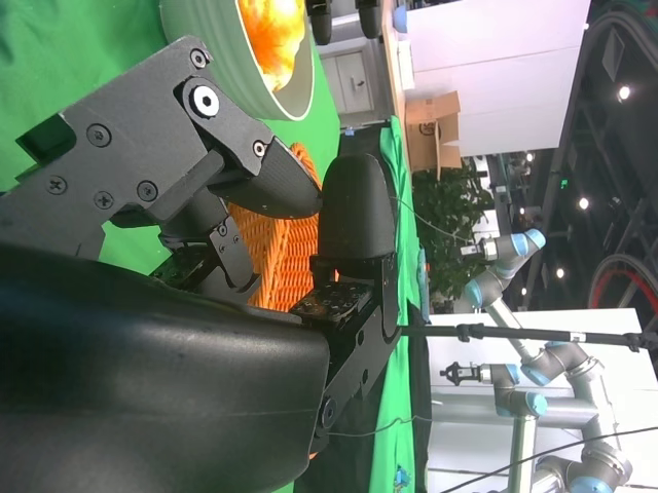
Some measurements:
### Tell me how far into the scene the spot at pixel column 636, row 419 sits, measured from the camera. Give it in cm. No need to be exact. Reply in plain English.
Somewhere near 173 centimetres.

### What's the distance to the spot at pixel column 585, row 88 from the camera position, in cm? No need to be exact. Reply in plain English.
The depth is 494 centimetres.

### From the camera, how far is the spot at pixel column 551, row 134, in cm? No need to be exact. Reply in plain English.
286 centimetres or so.

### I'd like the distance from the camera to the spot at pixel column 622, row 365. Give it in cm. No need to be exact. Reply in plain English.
Estimated at 183 centimetres.

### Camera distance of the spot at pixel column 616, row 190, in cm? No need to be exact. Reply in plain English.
I'd estimate 465 centimetres.

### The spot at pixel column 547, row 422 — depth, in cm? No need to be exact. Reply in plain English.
About 156 centimetres from the camera.

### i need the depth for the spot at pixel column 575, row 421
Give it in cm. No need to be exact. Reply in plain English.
153 centimetres or so.

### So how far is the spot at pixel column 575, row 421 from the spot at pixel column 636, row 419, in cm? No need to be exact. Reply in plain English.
Somewhere around 45 centimetres.

